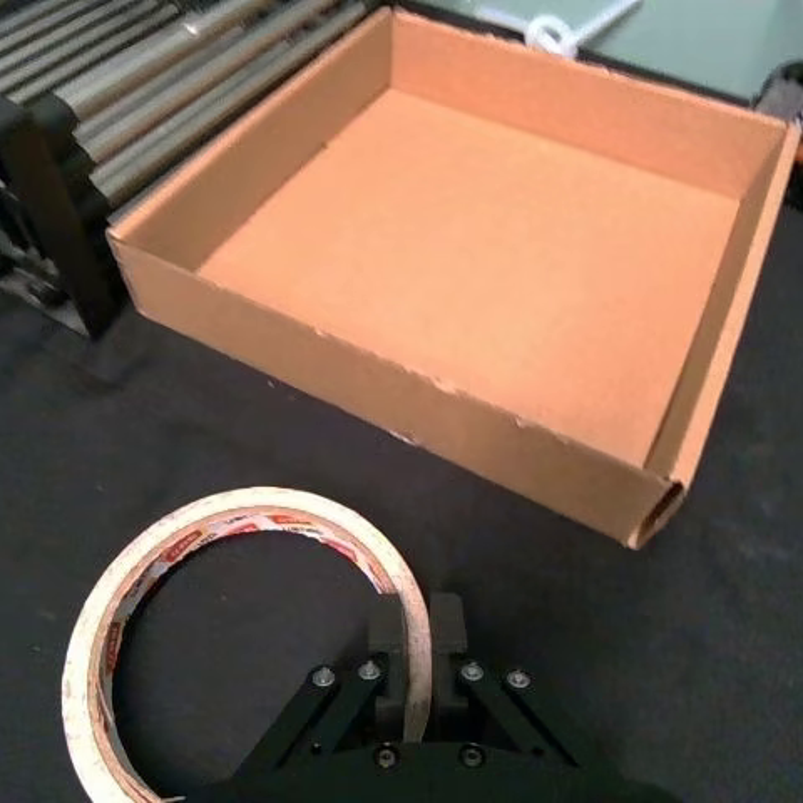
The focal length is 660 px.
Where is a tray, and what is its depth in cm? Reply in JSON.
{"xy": [491, 251], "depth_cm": 27.7}
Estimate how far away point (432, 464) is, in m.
0.216
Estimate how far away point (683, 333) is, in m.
0.252
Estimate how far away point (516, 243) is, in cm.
28.1
